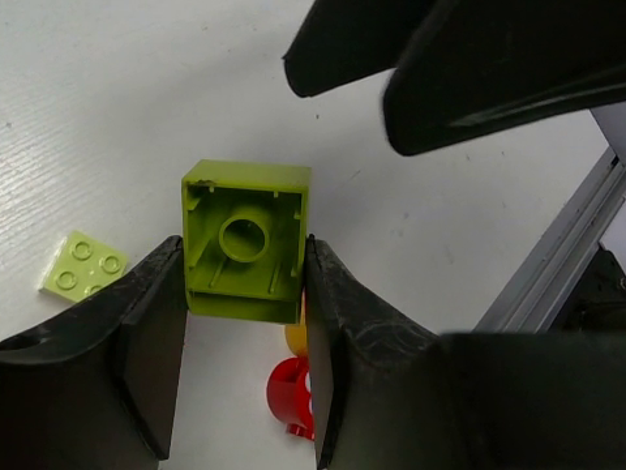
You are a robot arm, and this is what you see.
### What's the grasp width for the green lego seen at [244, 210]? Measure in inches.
1.2 inches

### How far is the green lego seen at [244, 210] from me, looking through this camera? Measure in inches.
5.1 inches

